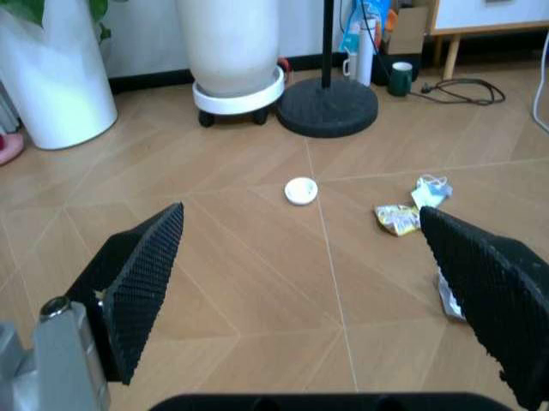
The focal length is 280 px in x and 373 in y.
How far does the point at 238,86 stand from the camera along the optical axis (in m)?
1.04

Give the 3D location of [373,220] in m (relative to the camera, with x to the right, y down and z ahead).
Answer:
(0.266, 0.028, 0.723)

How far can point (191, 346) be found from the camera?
1.766ft

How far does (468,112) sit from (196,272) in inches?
43.23

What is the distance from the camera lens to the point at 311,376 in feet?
1.59

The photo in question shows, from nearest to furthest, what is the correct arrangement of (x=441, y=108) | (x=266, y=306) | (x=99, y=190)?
(x=266, y=306), (x=99, y=190), (x=441, y=108)

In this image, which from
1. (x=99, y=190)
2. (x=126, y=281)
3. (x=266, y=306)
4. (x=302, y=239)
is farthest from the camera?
(x=99, y=190)

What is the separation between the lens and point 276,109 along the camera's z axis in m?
1.13

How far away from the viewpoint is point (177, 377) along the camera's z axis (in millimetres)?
502

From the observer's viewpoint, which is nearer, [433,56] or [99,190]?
[99,190]

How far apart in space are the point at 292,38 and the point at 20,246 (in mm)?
1311

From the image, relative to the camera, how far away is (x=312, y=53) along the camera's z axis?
4.908 feet

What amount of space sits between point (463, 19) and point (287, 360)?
1.27 meters

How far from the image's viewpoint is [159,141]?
111.3cm

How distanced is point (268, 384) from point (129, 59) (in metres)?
1.51

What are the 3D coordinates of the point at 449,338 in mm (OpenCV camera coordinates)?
(330, 185, 507)

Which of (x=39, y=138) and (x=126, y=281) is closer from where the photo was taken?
(x=126, y=281)

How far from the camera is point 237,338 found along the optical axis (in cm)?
54.1

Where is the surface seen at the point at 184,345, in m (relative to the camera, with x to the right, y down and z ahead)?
(-0.172, 0.206, 0.540)

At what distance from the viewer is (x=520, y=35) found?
1440mm

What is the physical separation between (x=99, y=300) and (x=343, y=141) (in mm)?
995

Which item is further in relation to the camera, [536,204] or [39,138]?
[39,138]

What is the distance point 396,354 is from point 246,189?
1.731ft
